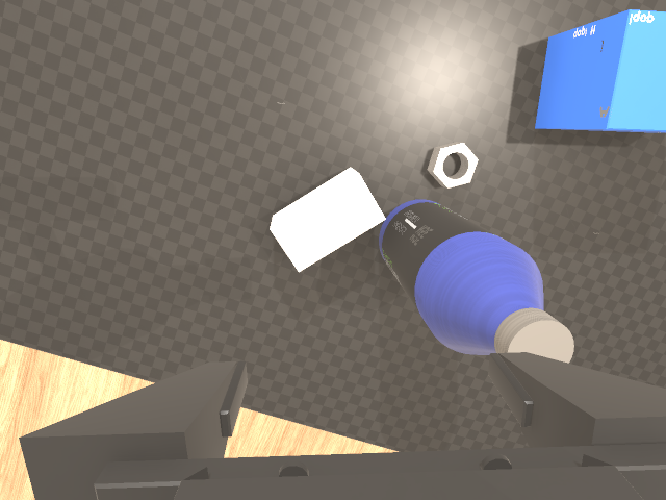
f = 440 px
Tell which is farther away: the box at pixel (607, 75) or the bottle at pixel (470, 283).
box
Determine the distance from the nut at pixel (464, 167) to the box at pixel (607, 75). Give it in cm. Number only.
11.1
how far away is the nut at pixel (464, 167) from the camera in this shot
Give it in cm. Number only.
35.7
